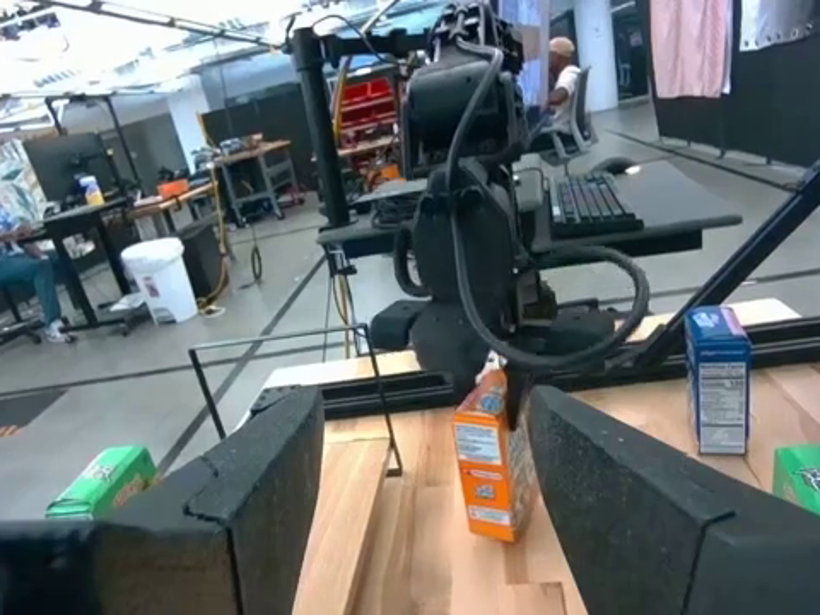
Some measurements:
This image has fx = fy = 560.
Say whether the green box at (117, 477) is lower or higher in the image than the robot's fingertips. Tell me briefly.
The green box at (117, 477) is lower in the image.

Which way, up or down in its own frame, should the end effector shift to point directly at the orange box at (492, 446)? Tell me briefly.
It's down in the gripper's frame.

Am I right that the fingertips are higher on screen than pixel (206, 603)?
Yes.

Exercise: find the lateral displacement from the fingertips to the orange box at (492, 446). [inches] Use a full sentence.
Relative to the jaws, the side-to-side position of the orange box at (492, 446) is 3.2 in to the right.

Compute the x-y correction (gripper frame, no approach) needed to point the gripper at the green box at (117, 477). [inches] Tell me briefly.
It's 8.1 in to the left and 7.9 in down.

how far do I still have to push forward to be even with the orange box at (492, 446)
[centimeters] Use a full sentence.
Only counting the approach direction, the orange box at (492, 446) is forward of the fingertip plane by 28.2 cm.

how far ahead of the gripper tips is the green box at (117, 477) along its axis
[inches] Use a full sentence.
The approach depth from the fingertips to the green box at (117, 477) is about 9.7 in.

